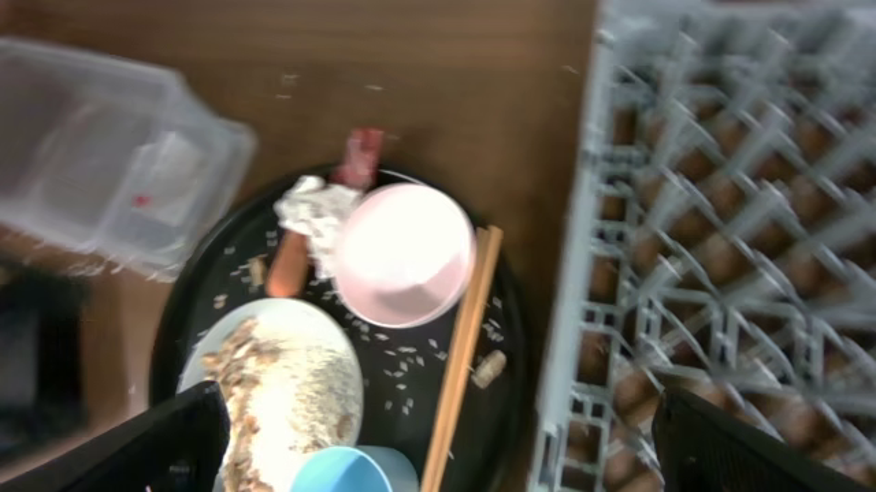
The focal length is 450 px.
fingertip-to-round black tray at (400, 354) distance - 297 millimeters
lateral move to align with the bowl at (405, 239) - 28 millimeters to the left
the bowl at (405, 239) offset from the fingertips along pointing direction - 299 millimeters
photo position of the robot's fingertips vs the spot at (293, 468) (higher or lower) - higher
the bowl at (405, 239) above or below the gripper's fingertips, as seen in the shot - above
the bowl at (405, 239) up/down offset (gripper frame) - 94 millimeters down
